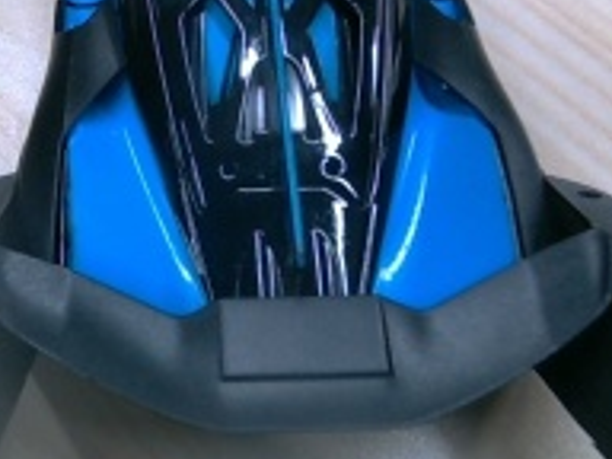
the car at <272, 84> depth	7.6 cm
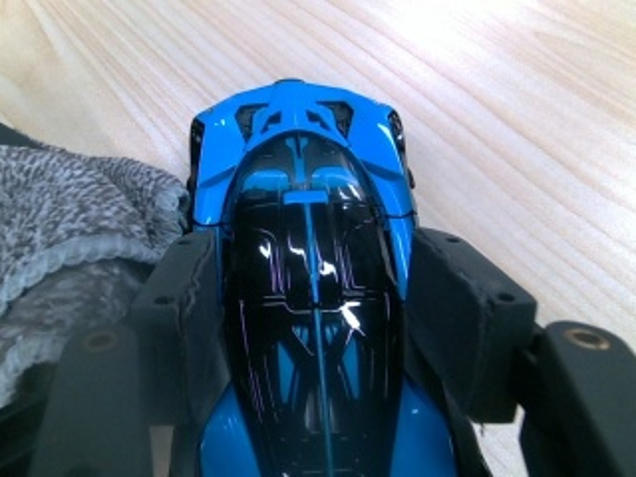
the grey knitted cloth at <14, 239> depth	8.8 cm
